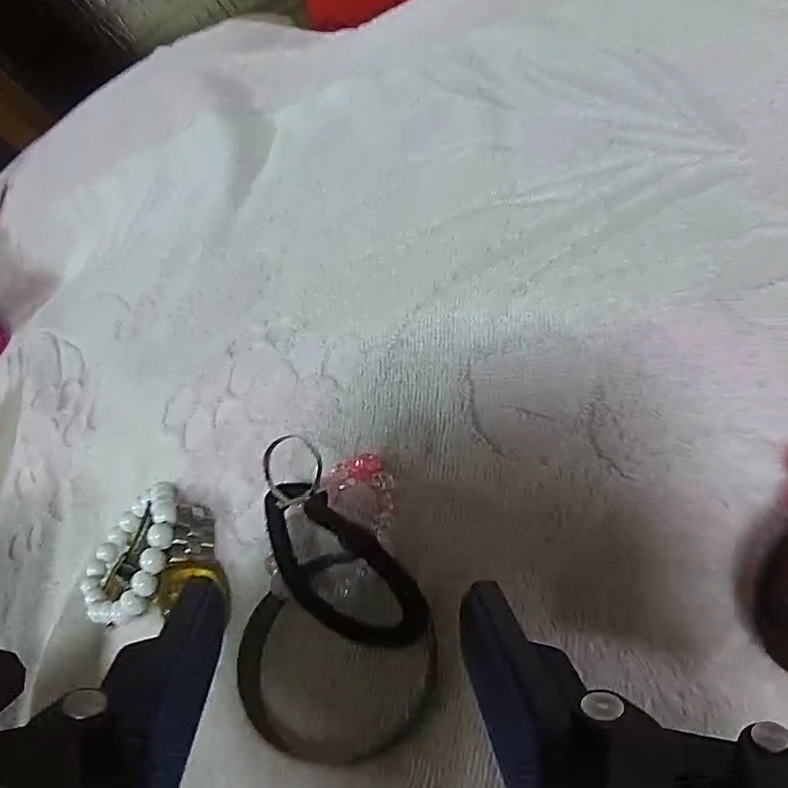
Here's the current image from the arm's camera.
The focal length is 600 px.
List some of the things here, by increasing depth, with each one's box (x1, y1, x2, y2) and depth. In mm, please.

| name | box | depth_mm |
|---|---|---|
| black bangle | [236, 594, 438, 766] | 179 |
| white bead bracelet | [78, 482, 214, 626] | 228 |

